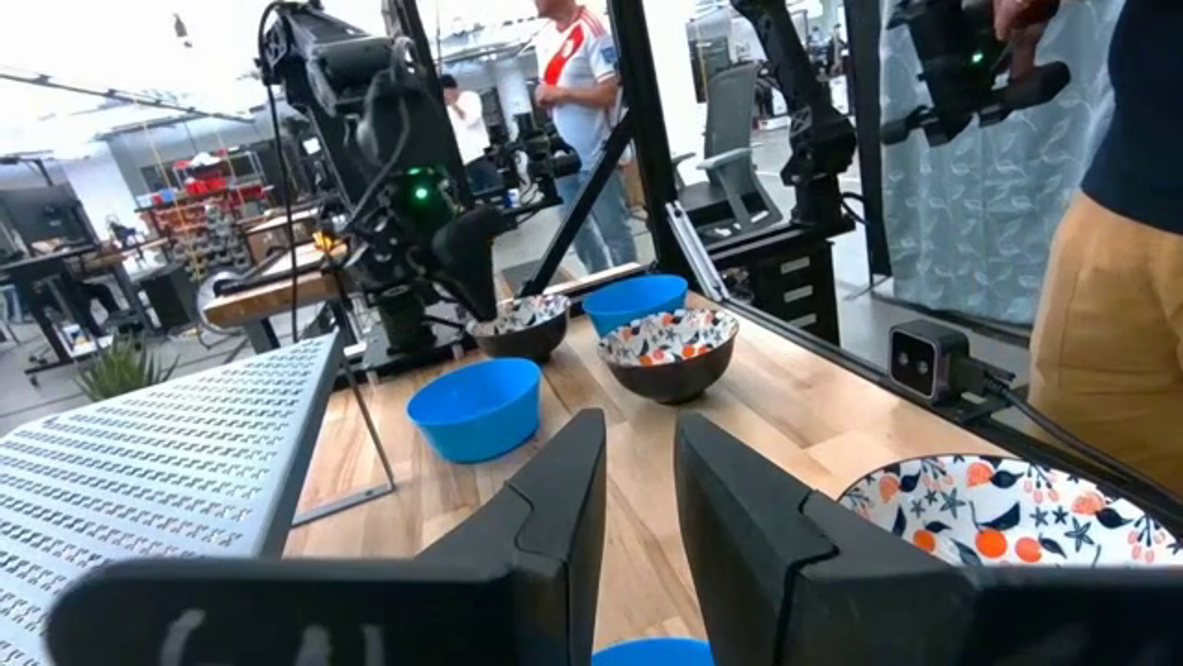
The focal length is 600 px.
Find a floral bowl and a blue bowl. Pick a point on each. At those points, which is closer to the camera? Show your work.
Floral bowl: pixel (658, 345), depth ≈ 62.6 cm
Blue bowl: pixel (490, 419), depth ≈ 51.1 cm
Comparison: 51.1 < 62.6
Answer: blue bowl
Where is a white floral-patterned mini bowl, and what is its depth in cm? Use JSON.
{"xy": [984, 509], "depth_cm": 31.3}
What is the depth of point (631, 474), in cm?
47.1
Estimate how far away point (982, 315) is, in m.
2.305
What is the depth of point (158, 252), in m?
4.168
